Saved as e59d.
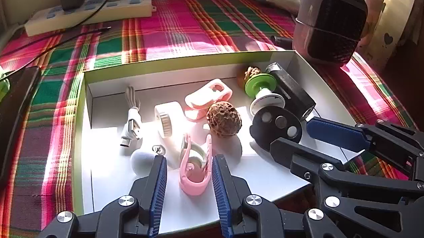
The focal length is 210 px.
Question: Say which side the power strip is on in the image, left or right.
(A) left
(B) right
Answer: (A)

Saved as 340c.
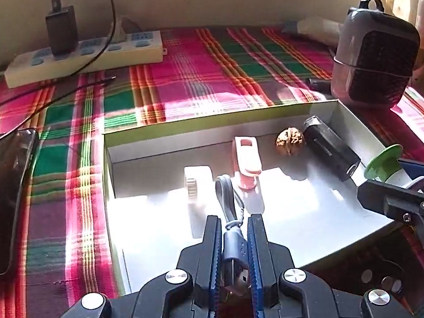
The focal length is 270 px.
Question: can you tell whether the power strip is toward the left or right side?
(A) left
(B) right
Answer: (A)

